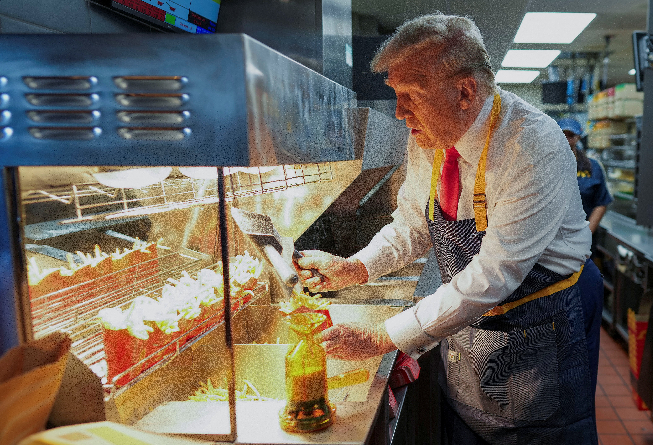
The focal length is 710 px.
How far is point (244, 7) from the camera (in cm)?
164.1
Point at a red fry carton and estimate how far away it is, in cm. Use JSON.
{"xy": [308, 310], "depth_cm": 124.7}
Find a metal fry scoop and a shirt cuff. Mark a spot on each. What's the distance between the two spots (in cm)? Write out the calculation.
Metal fry scoop: pixel (265, 241), depth ≈ 119.8 cm
Shirt cuff: pixel (409, 334), depth ≈ 131.2 cm
Difference in the image plane ≈ 30.8 cm
Depth difference = 131.2 - 119.8 = 11.4 cm
Total distance = √(difference in the image plane² + depth difference²) = √(30.8² + 11.4²) = 32.8 cm
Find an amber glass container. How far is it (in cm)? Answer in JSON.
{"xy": [306, 378], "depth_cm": 106.9}
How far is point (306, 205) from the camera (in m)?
1.67
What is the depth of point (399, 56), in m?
1.34
